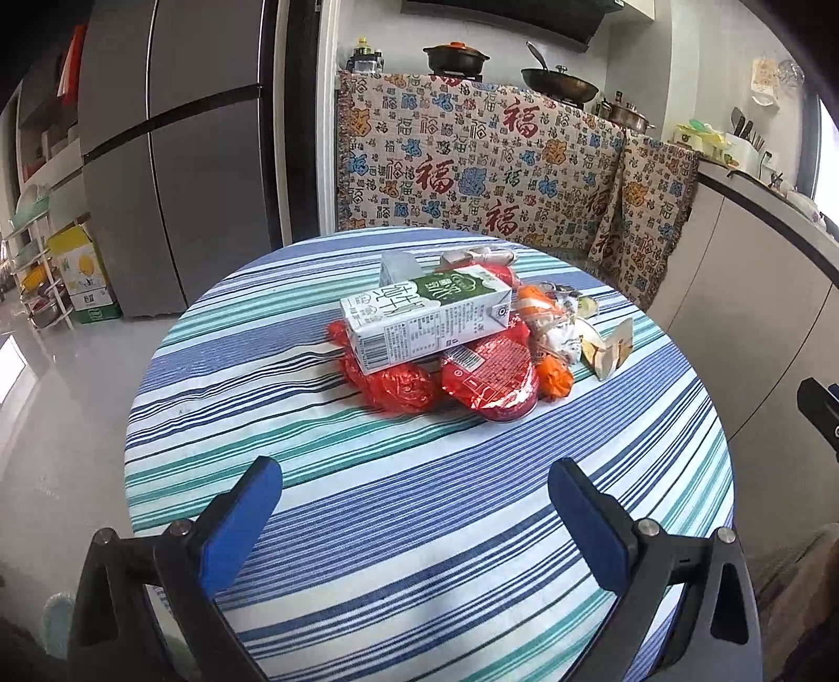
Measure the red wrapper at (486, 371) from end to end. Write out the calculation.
True size: about 6.5 cm
Edge pixels: (476, 341), (503, 421)
Apparent size = sqrt((503 - 476)^2 + (421 - 341)^2) = 84 px
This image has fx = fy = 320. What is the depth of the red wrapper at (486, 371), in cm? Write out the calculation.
Distance from the camera = focal length * true size / apparent size = 320 * 6.5 / 84 = 24.8 cm
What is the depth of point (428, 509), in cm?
18.7
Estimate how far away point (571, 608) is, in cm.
13.5
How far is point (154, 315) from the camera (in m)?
1.023
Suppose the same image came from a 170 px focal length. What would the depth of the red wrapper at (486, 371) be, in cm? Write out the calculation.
Distance from the camera = focal length * true size / apparent size = 170 * 6.5 / 84 = 13.2 cm
